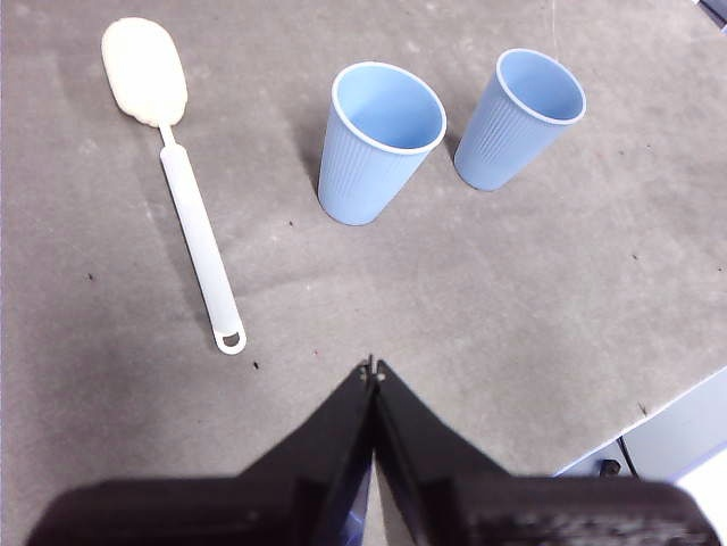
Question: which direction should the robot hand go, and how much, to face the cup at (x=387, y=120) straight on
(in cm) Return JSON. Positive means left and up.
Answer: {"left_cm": -1.2, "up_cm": 4.3}

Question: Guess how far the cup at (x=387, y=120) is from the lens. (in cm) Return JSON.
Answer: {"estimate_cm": 40.4}

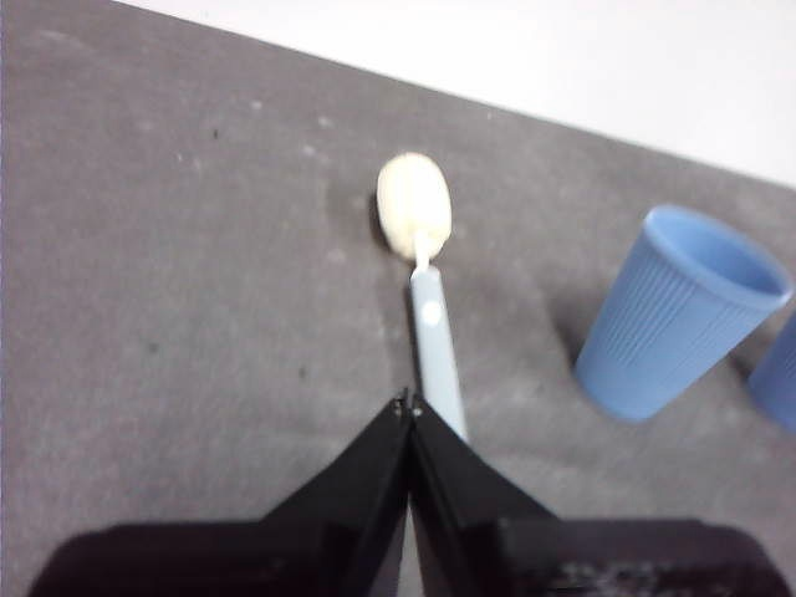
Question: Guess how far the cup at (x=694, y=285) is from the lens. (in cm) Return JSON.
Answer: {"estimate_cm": 28.3}

